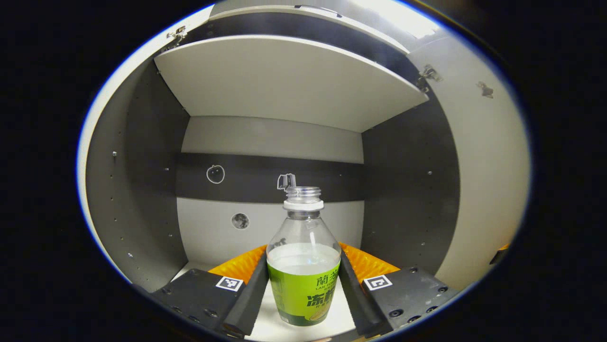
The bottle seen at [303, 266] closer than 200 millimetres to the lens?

Yes.

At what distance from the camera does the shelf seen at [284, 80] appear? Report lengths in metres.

~0.213 metres.

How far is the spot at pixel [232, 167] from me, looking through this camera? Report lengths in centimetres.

~31.4 centimetres.

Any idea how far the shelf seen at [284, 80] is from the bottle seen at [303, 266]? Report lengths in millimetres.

~284 millimetres.

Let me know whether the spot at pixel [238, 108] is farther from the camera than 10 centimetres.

Yes.

